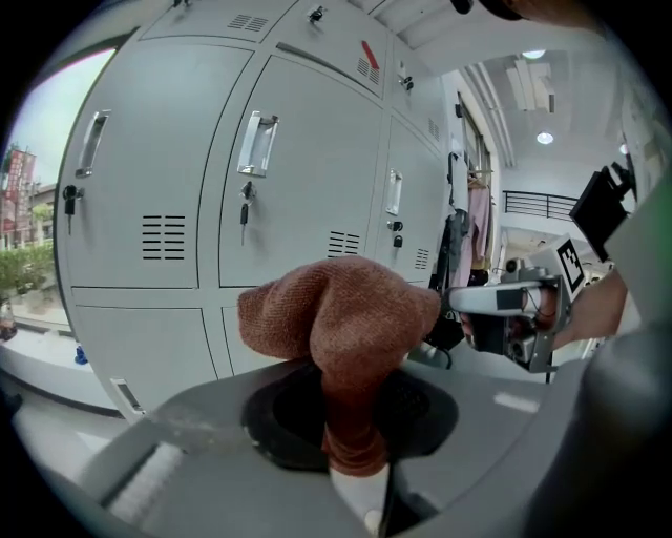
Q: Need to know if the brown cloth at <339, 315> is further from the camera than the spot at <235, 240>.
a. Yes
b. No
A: b.
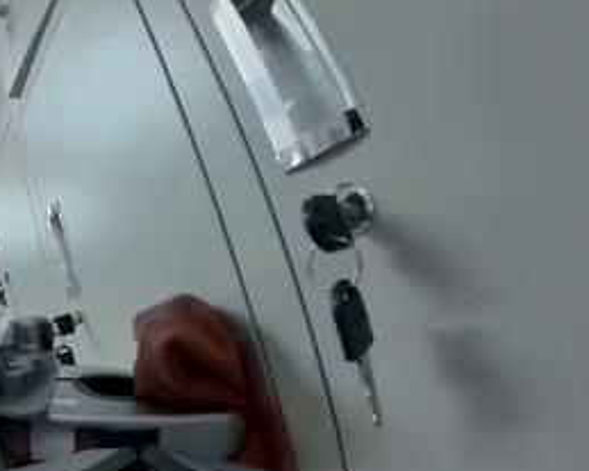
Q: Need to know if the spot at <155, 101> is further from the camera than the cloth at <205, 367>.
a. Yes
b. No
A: a.
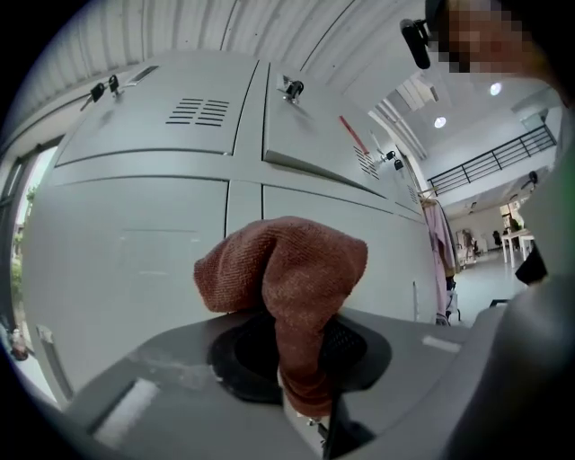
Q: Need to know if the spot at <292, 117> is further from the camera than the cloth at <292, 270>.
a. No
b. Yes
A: b.
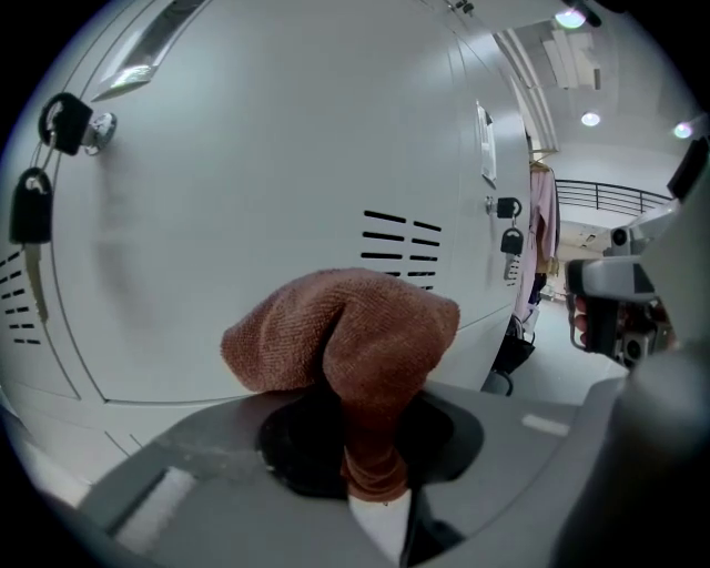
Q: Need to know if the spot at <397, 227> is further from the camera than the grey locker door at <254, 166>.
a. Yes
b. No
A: a.
